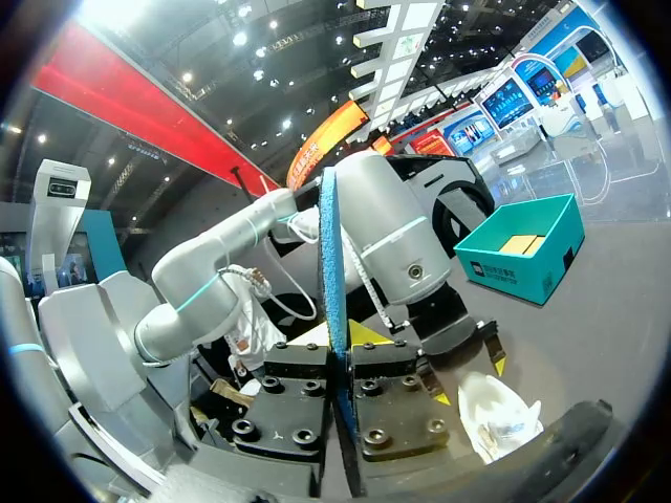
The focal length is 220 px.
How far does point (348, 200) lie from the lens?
24.9 centimetres

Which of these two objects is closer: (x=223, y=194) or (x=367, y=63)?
(x=367, y=63)

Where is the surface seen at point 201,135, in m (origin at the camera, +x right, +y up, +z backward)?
(-3.537, 2.708, -4.409)

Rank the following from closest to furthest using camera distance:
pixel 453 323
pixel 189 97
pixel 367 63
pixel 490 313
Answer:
pixel 453 323 → pixel 490 313 → pixel 189 97 → pixel 367 63

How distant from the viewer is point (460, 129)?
6402 mm

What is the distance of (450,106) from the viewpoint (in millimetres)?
6778

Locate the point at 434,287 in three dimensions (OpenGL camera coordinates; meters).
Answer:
(0.105, -0.051, -0.228)

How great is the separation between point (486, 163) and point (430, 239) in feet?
22.905

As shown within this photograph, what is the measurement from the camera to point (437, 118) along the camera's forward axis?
274.42 inches

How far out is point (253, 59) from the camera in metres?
3.520

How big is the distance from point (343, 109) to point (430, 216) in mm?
5205

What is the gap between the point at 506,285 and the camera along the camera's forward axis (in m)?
0.471

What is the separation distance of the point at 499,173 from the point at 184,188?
938.2 cm

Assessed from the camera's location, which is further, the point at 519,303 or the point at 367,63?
the point at 367,63

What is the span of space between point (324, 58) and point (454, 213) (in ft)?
19.274

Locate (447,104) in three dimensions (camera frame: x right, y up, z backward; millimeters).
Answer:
(4187, 5397, -6787)

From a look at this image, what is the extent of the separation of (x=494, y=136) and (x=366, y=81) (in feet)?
16.056

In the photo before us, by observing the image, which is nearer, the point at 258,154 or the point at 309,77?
the point at 309,77

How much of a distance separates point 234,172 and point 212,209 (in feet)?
4.367

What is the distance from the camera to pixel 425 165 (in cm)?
271.7

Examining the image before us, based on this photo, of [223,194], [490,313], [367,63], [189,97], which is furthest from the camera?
[223,194]

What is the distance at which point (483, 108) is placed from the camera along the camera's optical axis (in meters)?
5.707

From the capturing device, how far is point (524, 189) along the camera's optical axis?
3810 mm
